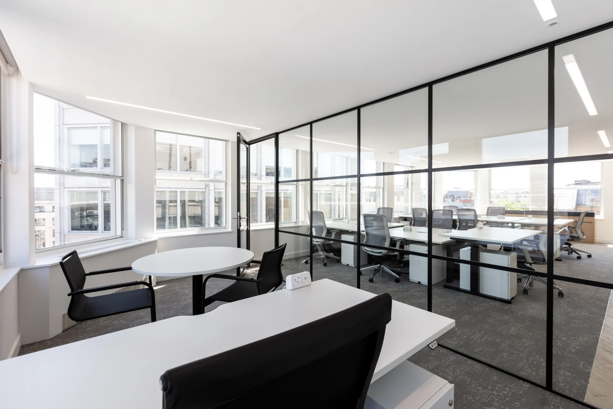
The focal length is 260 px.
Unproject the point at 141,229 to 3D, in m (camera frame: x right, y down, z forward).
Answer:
(-2.85, 0.43, 4.46)

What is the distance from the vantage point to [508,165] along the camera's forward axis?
2.24 m

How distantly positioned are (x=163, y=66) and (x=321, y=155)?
92.4 inches

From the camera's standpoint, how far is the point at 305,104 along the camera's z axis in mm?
3436

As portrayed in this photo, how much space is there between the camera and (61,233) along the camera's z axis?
3.42 meters

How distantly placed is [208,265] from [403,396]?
1.91 m

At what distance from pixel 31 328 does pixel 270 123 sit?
3.83m

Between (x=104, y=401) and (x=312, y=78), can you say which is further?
(x=312, y=78)

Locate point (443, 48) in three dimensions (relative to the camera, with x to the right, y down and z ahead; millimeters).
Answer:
(1130, -1287, 2131)

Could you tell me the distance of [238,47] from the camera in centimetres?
213

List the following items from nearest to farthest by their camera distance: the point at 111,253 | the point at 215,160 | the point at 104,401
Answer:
the point at 104,401
the point at 111,253
the point at 215,160

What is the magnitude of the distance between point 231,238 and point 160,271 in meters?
3.28

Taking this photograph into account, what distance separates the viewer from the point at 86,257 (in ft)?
10.7

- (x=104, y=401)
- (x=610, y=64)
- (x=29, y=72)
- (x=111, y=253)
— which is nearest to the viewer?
(x=104, y=401)

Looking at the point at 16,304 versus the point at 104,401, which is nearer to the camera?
the point at 104,401

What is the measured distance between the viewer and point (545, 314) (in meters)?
2.08

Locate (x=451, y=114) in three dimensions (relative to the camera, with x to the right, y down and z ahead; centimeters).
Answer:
(148, -92, 262)

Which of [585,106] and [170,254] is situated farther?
[170,254]

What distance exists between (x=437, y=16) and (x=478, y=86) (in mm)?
984

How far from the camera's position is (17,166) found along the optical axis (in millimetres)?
2658

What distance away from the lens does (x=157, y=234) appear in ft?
15.6

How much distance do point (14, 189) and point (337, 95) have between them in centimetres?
362

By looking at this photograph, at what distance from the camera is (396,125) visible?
3.12 meters
